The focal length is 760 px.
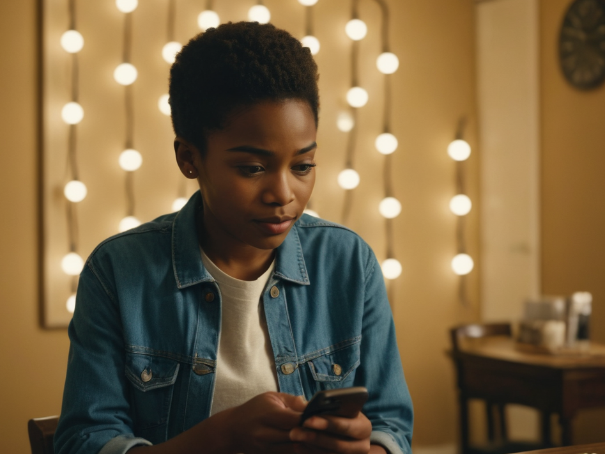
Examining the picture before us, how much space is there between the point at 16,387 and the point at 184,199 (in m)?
0.96

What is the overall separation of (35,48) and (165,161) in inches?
25.7

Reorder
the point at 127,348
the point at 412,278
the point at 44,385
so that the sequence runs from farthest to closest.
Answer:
the point at 412,278, the point at 44,385, the point at 127,348

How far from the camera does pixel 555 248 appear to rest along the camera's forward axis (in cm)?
331

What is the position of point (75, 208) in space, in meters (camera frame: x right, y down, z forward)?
(-0.89, -0.07, 3.02)

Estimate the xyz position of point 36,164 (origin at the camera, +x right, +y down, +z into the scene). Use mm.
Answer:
(-1034, -243, 3011)

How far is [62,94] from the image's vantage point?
3.01 meters

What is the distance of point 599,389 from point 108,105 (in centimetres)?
213

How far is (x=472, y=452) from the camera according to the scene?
3.12 metres

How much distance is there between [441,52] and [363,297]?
268 centimetres

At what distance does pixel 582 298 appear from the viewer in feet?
8.70

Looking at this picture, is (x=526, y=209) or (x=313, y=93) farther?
(x=526, y=209)

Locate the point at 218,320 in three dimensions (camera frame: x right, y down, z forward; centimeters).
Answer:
(-12, 13, 109)

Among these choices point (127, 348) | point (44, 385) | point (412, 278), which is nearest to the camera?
point (127, 348)

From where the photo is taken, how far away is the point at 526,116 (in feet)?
11.3

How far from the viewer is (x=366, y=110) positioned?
11.3ft

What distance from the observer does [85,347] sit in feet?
3.36

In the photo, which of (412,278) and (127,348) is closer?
(127,348)

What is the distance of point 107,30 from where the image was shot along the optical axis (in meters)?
3.07

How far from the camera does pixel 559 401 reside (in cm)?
245

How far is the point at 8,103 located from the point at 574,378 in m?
2.30

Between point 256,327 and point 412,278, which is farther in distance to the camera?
point 412,278

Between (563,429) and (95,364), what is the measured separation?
1937mm
